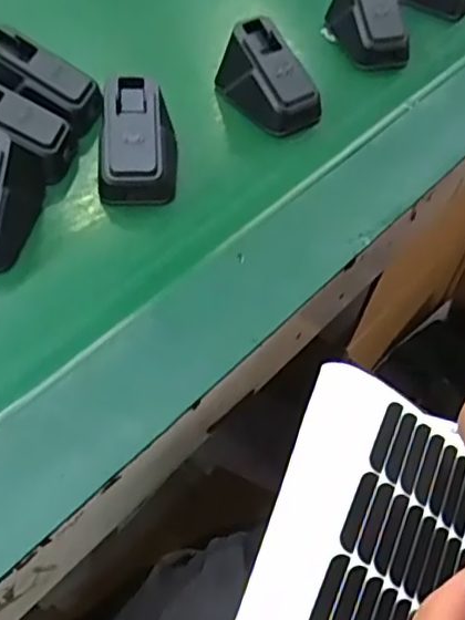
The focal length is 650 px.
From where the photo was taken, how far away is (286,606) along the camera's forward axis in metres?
0.232

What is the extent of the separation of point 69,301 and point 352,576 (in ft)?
0.640

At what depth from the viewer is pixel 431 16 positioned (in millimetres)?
515

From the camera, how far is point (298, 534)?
0.250 metres

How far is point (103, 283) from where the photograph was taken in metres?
0.352

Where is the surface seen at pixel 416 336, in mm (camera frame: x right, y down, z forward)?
(273, 44, 950)

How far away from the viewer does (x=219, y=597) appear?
10.20 inches

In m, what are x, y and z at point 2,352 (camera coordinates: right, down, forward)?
(-0.108, 0.023, 0.316)

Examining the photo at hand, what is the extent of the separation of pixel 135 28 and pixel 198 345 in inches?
24.11

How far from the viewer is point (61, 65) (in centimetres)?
42.7

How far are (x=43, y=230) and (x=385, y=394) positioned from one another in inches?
8.07

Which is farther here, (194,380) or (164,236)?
(164,236)

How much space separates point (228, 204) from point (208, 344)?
10.8 cm

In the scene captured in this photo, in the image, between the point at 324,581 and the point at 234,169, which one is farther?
the point at 234,169

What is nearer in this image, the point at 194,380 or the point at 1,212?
the point at 194,380

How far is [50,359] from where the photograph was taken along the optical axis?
0.318 m

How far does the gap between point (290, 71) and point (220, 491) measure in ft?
2.394

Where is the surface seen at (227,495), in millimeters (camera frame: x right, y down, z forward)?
(-8, 300, 1007)

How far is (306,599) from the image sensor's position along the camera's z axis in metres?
0.235

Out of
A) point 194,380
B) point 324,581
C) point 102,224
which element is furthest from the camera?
point 102,224

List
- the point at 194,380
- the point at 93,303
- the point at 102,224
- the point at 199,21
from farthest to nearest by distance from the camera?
the point at 199,21 → the point at 102,224 → the point at 93,303 → the point at 194,380

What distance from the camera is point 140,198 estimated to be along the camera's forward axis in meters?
0.382

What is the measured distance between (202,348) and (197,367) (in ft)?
0.035
